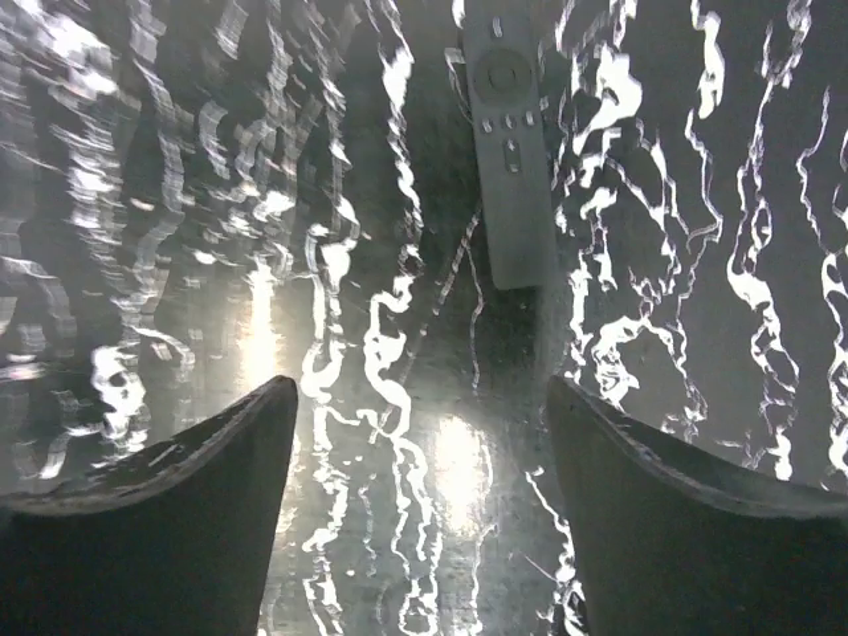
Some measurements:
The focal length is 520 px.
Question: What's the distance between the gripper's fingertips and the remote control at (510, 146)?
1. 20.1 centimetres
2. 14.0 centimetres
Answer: 1

